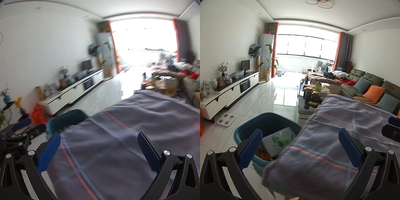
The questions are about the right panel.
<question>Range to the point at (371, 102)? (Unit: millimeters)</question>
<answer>The depth is 1431 mm.</answer>
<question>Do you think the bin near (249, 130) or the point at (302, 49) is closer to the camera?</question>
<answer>the bin near (249, 130)</answer>
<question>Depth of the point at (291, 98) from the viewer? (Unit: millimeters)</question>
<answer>It's roughly 2143 mm from the lens.</answer>
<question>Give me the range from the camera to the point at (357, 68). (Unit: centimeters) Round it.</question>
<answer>Depth: 276 cm.</answer>
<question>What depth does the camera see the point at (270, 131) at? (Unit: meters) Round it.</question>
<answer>Estimated at 0.37 m.</answer>
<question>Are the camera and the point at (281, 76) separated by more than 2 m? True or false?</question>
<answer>True</answer>
